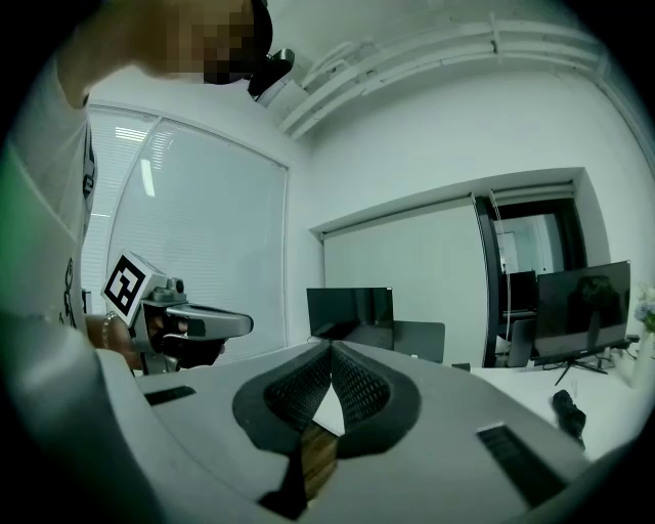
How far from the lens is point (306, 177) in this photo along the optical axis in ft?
5.20

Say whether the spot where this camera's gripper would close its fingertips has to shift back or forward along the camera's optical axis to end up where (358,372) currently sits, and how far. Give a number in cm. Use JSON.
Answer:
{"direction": "back", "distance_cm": 3.5}

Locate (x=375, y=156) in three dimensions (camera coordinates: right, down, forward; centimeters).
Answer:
(37.4, -90.3, 111.2)

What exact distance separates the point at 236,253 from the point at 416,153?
1501 mm

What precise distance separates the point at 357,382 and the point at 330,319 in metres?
1.05

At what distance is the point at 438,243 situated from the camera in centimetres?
92.6

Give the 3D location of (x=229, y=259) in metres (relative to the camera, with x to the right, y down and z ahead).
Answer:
(-0.717, -0.037, 0.999)

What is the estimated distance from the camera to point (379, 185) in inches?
42.42

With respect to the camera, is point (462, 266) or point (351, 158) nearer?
point (462, 266)

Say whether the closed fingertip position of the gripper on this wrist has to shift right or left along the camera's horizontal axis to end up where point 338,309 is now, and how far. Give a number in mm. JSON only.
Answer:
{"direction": "right", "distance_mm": 62}

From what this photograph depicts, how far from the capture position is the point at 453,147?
2.370 ft

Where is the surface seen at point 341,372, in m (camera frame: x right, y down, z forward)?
(0.007, 0.068, 0.087)

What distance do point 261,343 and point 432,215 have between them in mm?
1598

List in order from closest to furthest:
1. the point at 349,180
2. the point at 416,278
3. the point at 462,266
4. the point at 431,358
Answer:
the point at 431,358
the point at 462,266
the point at 416,278
the point at 349,180

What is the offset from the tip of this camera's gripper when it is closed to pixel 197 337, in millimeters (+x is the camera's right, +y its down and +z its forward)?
(-138, 26, 23)

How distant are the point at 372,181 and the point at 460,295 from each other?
3.396ft

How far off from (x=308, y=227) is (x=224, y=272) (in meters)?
0.88

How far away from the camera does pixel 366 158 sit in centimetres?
116.4

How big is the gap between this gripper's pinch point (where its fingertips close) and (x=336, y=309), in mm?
963

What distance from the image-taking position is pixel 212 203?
3.003ft

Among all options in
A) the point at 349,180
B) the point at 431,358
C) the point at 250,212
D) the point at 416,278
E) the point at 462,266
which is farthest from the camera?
the point at 349,180

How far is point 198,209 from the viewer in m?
0.84

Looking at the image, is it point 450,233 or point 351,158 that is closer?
point 450,233

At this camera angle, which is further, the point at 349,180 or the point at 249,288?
the point at 349,180

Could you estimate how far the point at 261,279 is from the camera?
3.814 feet

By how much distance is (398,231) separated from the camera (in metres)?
1.11

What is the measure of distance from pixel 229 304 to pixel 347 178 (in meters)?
1.39
